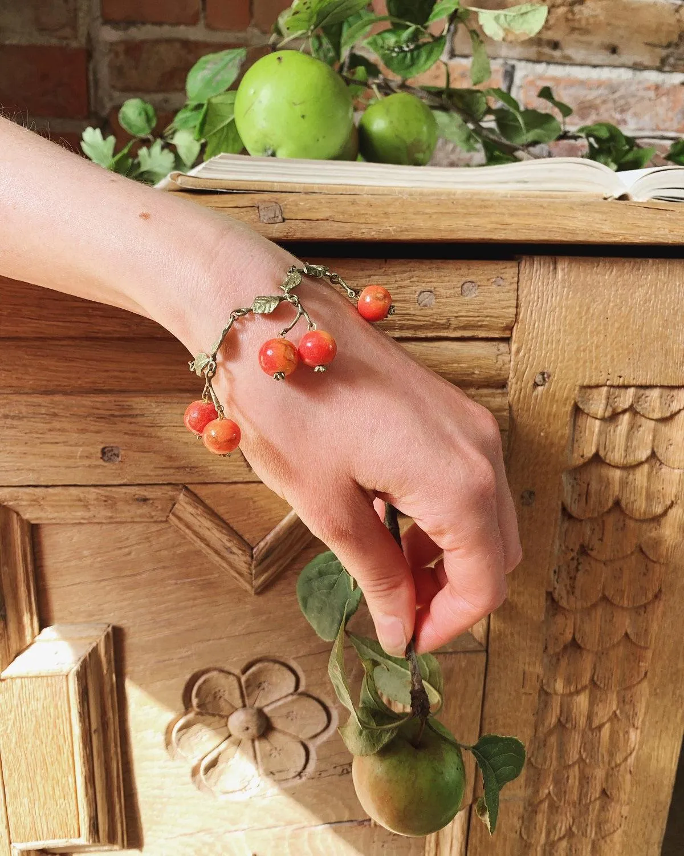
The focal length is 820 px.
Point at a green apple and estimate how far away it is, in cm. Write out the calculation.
Pixel: (293, 108)
Edges: (237, 90), (351, 126)
Span in the image = √((351 − 237)² + (126 − 90)²) = 120 px
Actual span ≈ 7.8 cm
Distance = focal length × actual span / span in the image = 820 × 7.8 / 120 = 53.3 cm
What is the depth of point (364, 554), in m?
0.417
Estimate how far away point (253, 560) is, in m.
0.528
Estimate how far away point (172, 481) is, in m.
0.512
